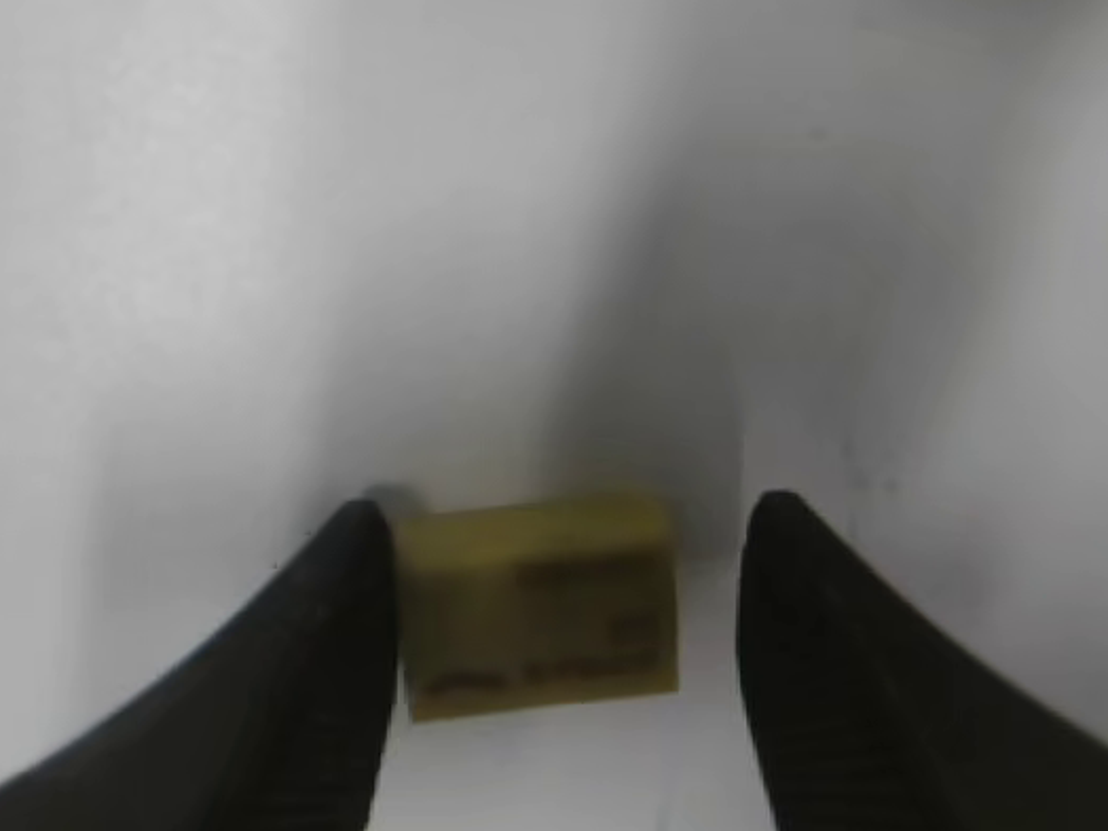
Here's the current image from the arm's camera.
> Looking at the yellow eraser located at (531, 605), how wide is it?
2.9 cm
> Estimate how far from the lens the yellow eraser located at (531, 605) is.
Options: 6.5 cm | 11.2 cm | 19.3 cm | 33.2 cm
11.2 cm
